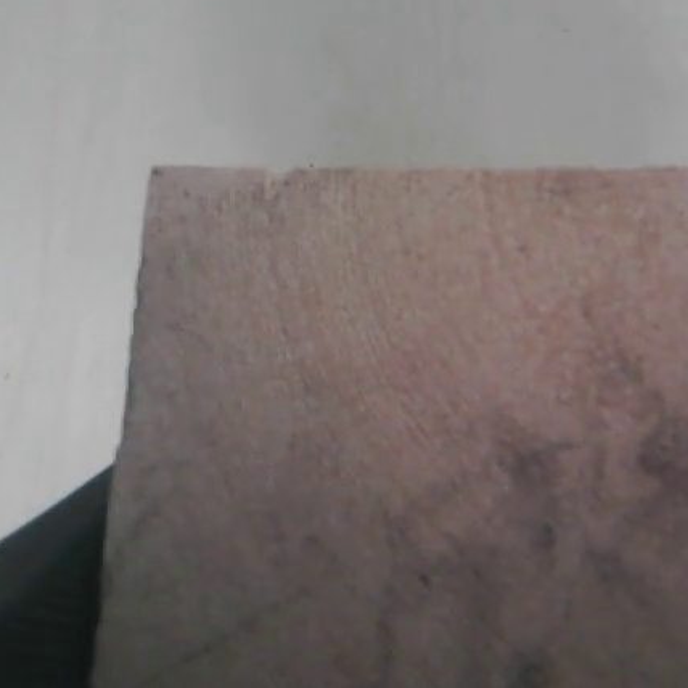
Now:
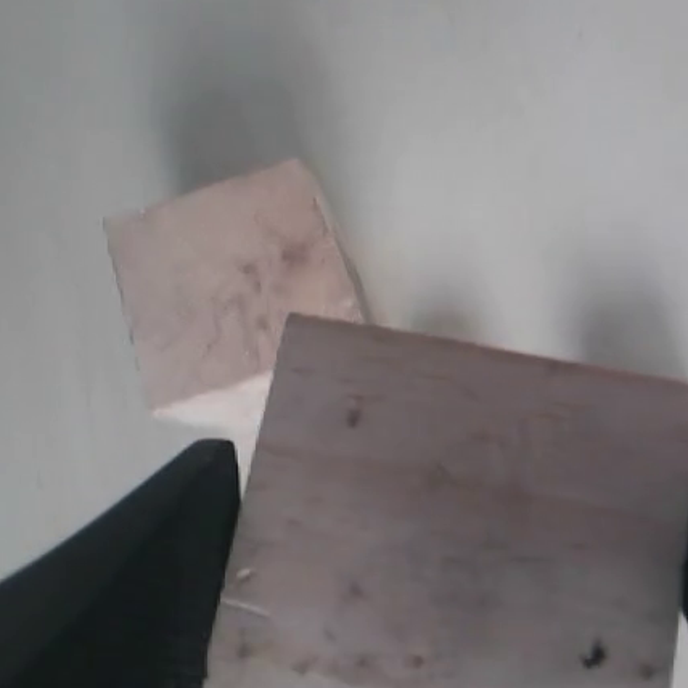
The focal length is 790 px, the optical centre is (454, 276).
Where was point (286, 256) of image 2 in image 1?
[658, 473]
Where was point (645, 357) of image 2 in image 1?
out of view
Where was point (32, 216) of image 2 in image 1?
[15, 111]
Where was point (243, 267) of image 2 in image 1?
[517, 464]
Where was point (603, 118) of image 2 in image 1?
out of view
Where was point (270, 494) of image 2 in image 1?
moved
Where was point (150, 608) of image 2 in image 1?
on the gripper
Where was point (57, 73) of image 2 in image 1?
out of view
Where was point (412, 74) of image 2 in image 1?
out of view
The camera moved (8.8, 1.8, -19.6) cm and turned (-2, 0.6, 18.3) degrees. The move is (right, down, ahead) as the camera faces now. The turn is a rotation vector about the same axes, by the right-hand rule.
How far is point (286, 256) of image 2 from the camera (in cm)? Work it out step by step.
Match in image 1: (658, 473)
Lens distortion: small
With the camera's turn undone = (658, 473) rotated by (2, -0.6, -18.3) degrees = (695, 372)
Shift in x = 695 - 286 = 409 px
Pixels from centre = 695 - 454 = 241 px
Depth = (focal length * move right - pixels from centre * move ahead) / shift = (790 * 8.8 - 241 * (-19.6)) / 409 = (6952 - (-4723.6)) / 409 = 11675.6 / 409 = 28.5 cm
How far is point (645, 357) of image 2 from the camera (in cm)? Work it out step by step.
Match in image 1: out of view, so can't triangulate
Depth: about 34.4 cm
